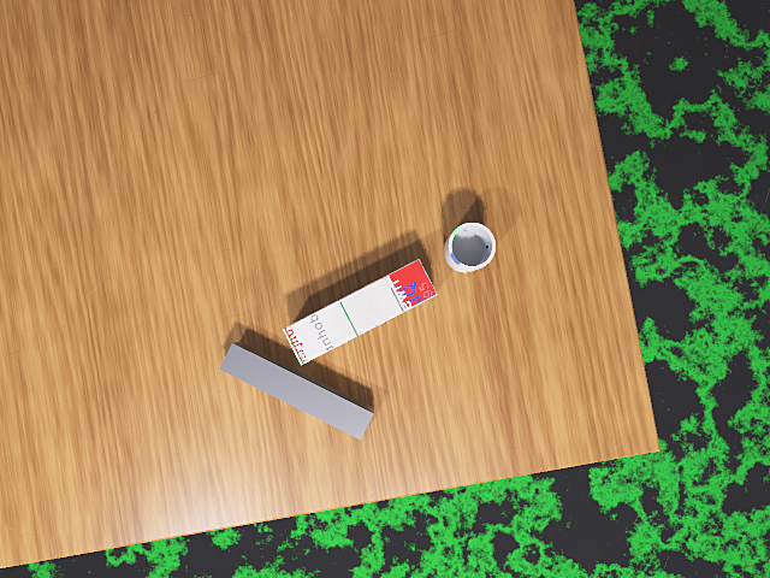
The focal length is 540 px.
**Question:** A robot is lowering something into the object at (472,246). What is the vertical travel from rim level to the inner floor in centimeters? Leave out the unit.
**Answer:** 3.3

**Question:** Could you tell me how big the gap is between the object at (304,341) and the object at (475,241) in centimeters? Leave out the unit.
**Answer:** 2.3

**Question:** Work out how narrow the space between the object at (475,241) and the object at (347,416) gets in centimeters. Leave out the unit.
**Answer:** 14.0

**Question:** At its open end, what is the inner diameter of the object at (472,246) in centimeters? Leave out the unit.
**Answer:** 3.2

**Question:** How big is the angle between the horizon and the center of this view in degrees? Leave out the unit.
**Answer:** 88

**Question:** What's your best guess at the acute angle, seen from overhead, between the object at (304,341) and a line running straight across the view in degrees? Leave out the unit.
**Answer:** 27

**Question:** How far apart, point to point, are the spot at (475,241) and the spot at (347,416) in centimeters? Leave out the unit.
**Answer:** 18.4

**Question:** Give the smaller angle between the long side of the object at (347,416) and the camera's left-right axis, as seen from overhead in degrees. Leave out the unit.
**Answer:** 26

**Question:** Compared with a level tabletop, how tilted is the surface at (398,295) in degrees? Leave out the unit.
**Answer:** 0

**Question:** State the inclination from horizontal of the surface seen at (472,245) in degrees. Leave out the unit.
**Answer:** 0

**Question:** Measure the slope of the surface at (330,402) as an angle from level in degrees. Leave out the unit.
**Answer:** 0

